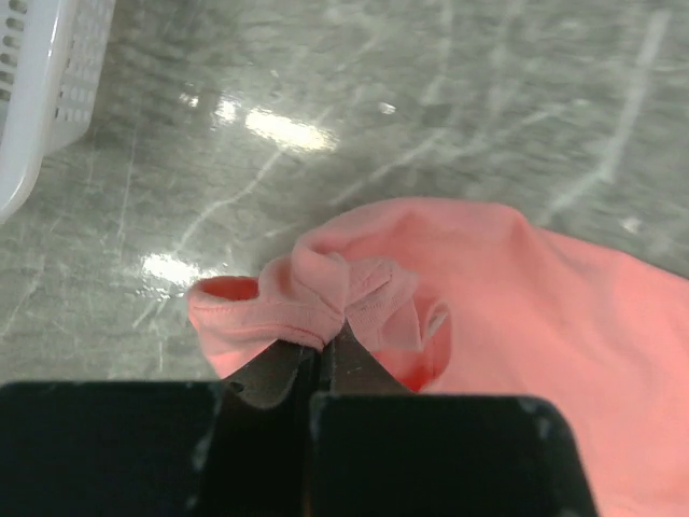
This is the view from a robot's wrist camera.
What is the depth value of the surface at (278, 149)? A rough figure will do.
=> Roughly 253 millimetres.
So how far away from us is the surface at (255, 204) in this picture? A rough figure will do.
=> Roughly 259 millimetres.
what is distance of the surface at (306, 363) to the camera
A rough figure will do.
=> Roughly 91 millimetres.
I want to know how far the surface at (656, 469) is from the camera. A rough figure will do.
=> Roughly 305 millimetres.
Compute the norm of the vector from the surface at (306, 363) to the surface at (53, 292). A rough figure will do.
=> Roughly 248 millimetres.
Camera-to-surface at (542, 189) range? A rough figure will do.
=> Roughly 266 millimetres.
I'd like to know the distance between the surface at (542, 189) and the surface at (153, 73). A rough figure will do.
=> Roughly 245 millimetres.
